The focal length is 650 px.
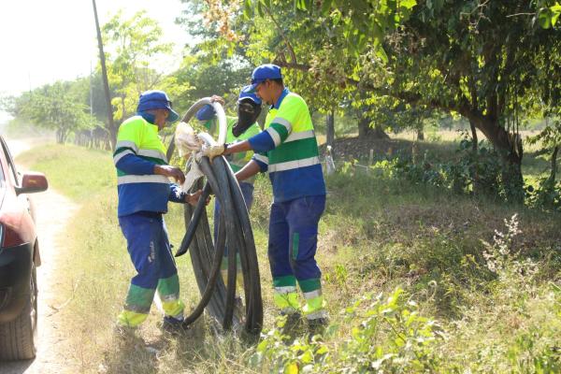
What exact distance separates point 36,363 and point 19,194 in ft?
4.68

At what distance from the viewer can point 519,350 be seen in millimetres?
3547

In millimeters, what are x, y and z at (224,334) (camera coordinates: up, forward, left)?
(-1132, 5000, 428)

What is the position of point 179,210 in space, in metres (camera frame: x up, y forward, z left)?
(-0.46, 12.48, 1.93)

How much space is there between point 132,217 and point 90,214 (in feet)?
27.3

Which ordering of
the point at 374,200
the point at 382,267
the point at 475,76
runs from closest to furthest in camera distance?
1. the point at 382,267
2. the point at 475,76
3. the point at 374,200

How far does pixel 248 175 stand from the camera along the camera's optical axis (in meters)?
5.60

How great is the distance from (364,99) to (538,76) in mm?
4517

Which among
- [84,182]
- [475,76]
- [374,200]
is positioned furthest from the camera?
[84,182]

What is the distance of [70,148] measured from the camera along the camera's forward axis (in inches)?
1747

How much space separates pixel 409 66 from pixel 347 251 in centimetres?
327

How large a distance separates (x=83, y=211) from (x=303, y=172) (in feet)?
33.2

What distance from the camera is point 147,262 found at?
539 cm

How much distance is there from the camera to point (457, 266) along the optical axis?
6.32m

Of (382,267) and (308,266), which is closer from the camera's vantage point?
(308,266)

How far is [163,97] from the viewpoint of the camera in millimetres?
5652

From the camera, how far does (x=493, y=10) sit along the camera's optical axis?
7.41 m

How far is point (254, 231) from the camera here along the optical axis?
9.59m

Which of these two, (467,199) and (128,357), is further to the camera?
(467,199)

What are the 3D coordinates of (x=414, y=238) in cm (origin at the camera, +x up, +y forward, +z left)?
(-59, 737, -152)

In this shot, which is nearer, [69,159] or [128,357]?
[128,357]

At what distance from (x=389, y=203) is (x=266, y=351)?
729cm

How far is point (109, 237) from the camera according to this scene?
33.3 ft
